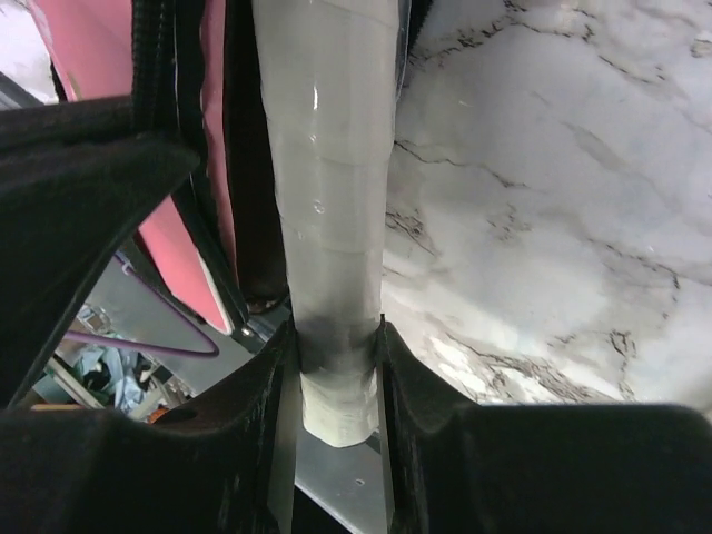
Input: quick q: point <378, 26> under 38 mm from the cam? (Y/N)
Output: N
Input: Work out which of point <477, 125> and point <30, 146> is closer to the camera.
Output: point <30, 146>
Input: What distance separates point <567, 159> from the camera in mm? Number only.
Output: 129
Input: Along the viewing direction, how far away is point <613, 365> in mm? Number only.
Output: 169
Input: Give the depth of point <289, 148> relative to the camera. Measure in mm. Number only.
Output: 97
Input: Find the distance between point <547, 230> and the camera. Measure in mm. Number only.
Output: 149
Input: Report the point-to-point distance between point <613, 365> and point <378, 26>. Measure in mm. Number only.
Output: 154
